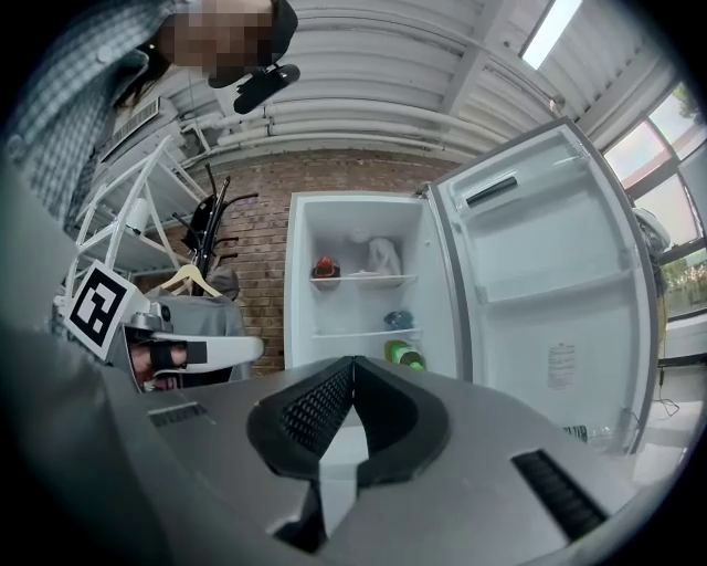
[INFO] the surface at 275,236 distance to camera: 0.95 m
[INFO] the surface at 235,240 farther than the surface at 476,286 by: 0.57 m
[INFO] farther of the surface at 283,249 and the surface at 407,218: The surface at 283,249
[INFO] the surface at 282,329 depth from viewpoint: 0.81 m
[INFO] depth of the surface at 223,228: 0.96 m
